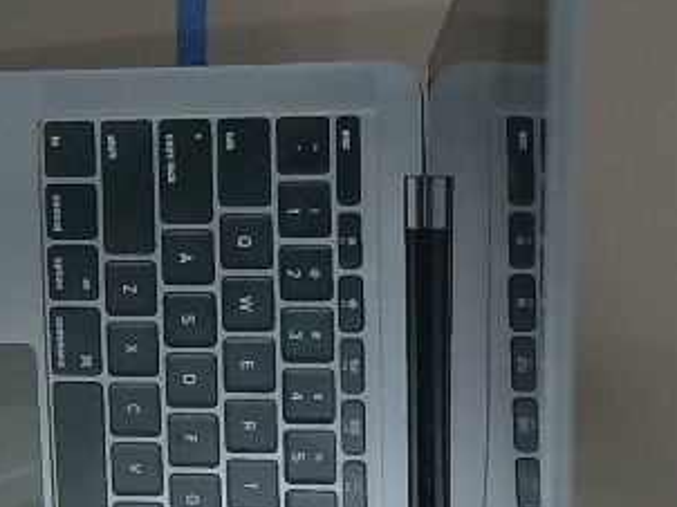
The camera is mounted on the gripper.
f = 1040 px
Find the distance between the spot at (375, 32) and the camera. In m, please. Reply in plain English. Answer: I'd estimate 0.368 m.
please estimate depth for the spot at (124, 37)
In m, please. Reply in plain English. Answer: Around 0.367 m.
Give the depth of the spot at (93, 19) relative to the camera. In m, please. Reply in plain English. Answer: Somewhere near 0.367 m.
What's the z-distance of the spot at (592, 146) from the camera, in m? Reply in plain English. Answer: I'd estimate 0.368 m.
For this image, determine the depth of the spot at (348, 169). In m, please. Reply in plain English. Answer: Its depth is about 0.360 m.
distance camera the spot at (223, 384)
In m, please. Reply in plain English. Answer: Somewhere near 0.359 m.
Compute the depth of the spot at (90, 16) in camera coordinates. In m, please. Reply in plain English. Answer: I'd say 0.367 m.
